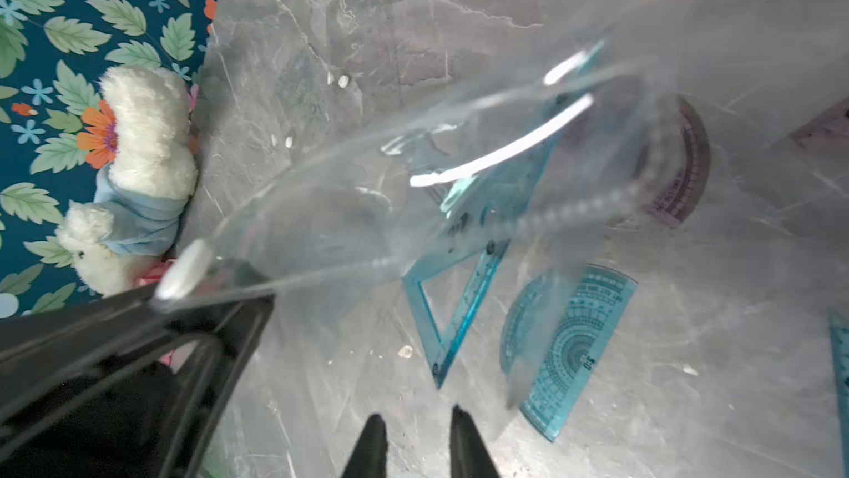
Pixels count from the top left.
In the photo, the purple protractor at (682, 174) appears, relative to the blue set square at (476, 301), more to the right.
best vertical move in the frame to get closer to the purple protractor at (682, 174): up
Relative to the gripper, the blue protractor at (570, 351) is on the right.
